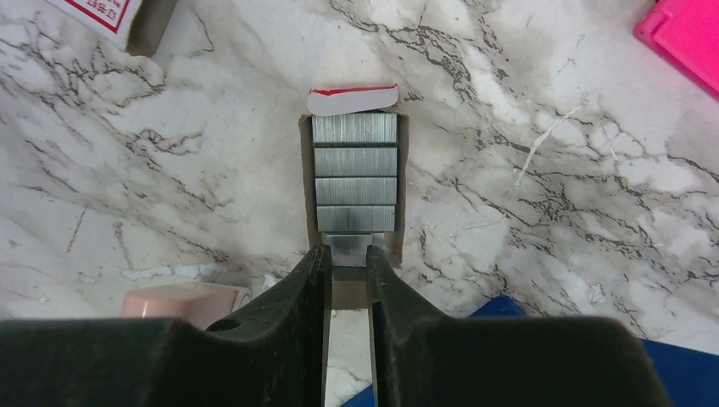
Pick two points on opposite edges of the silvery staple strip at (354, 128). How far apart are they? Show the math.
Actual size ≈ 3.4 cm
Opposite edges: (313, 128), (397, 128)
Size in the image = 397 − 313 = 84 px
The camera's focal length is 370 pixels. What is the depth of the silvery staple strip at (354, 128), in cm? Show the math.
Distance = focal length × actual size / size in the image = 370 × 3.4 / 84 = 15.0 cm
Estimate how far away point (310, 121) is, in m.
0.15
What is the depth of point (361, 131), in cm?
14.9
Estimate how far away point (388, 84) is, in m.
0.15
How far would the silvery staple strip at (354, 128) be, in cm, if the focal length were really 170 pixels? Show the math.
Distance = focal length × actual size / size in the image = 170 × 3.4 / 84 = 6.9 cm
